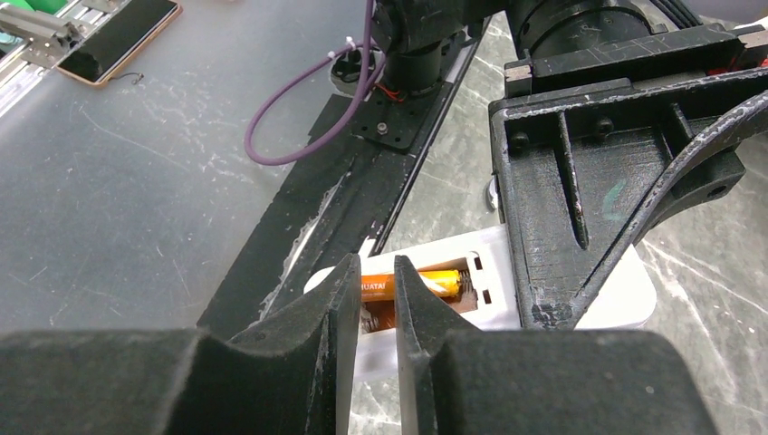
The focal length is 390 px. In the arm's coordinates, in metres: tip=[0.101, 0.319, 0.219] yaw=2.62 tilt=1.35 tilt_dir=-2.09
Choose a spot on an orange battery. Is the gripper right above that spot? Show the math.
Orange battery: at (441, 280)
Spot straight below the gripper: (377, 271)
Error right in the image ≈ 0.025 m
Error up in the image ≈ -0.005 m
Image right, in the arm's axes = (cos(yaw), sin(yaw)) = (cos(2.62), sin(2.62)) = (-0.867, 0.498)
Image up, in the arm's axes = (-sin(yaw), cos(yaw)) = (-0.498, -0.867)
Move = error right · image right + error up · image up = 0.025 · (-0.867, 0.498) + (-0.005) · (-0.498, -0.867) = (-0.019, 0.017) m
New position = tip + move = (0.101, 0.319) + (-0.019, 0.017) = (0.082, 0.336) m
Distance to move = √((-0.019)² + 0.017²) = 0.025 m
Lined up (within 0.02 m)? 0.025 ≥ 0.02, so no
